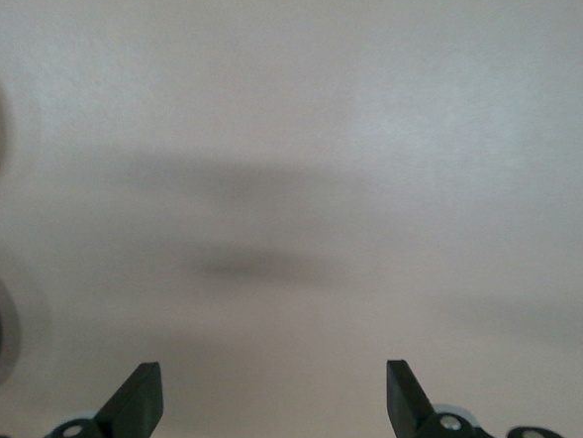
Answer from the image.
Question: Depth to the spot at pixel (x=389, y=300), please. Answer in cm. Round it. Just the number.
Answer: 35

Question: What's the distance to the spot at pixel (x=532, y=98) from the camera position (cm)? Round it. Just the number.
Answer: 30

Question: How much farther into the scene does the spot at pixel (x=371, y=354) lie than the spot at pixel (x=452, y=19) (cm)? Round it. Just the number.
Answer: 6

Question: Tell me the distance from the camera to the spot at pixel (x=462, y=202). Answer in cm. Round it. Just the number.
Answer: 33

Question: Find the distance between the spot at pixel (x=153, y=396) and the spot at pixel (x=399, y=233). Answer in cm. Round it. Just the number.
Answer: 25

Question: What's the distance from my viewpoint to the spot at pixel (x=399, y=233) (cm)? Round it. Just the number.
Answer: 34

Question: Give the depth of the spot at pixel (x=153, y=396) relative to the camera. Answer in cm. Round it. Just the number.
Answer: 14

